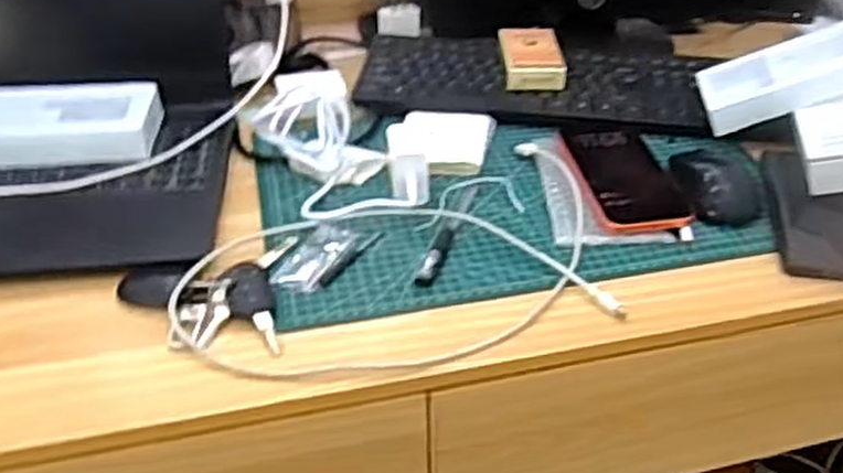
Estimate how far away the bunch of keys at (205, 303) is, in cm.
61.6
